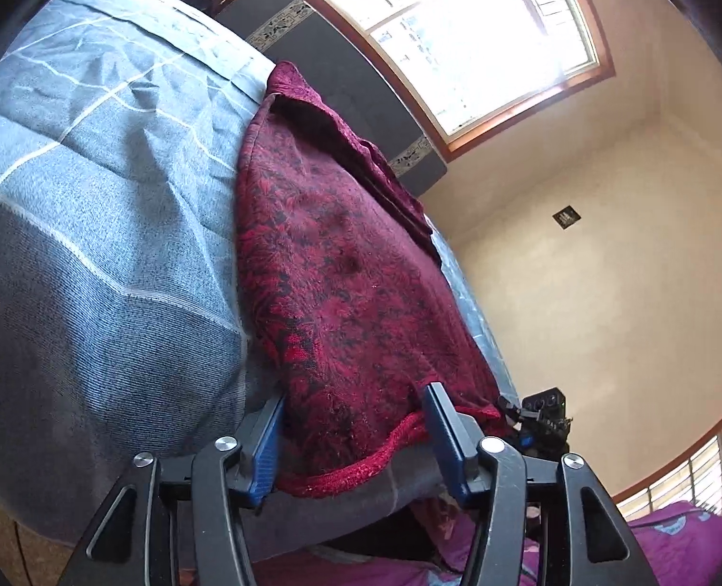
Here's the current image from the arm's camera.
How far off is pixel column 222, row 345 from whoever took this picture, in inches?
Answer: Approx. 4.1 inches.
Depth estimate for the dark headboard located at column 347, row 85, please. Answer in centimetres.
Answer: Approx. 114.4 centimetres.
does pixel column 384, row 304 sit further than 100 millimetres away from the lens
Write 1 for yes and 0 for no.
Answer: 1
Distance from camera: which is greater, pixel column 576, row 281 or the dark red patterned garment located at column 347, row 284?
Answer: Pixel column 576, row 281.
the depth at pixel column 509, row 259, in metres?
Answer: Approx. 1.943 metres.
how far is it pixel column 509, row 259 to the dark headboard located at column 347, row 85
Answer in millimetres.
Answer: Approx. 1584 millimetres.
